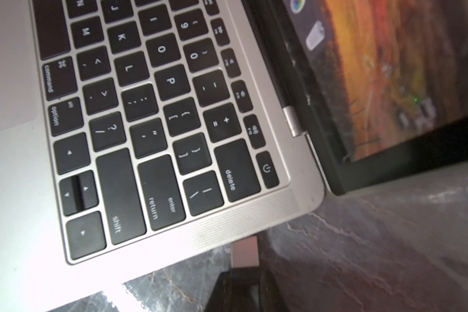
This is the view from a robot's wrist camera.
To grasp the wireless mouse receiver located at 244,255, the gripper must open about 1.2 centimetres.
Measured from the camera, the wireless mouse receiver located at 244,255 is 9.5 centimetres away.
